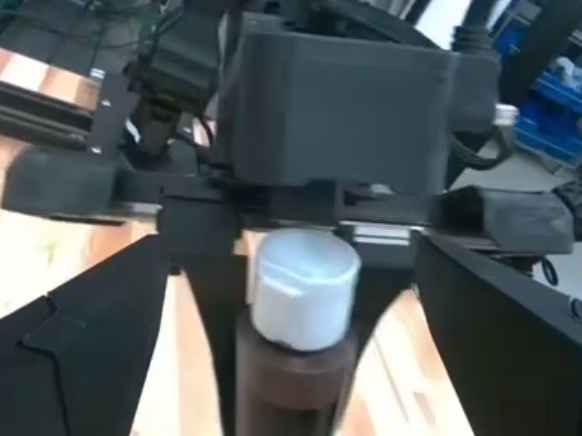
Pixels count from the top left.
[request] How far would my fingertips travel in a straight line to get to the small brown paint bottle at pixel (x=291, y=361), in centimetres?
[reply] 3.0
